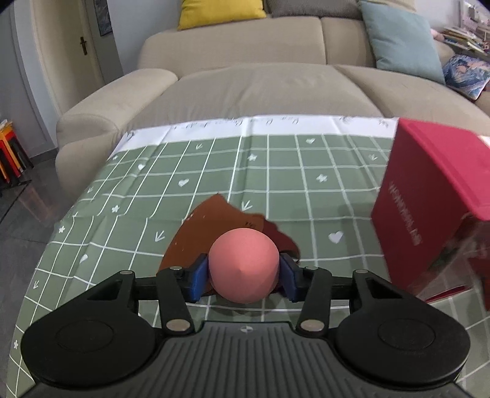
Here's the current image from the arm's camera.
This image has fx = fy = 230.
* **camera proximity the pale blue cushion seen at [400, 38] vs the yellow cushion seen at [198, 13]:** pale blue cushion
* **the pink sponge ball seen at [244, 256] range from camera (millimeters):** 121
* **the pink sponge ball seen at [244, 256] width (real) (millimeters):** 40
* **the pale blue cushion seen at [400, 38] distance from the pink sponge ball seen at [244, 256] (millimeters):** 1194
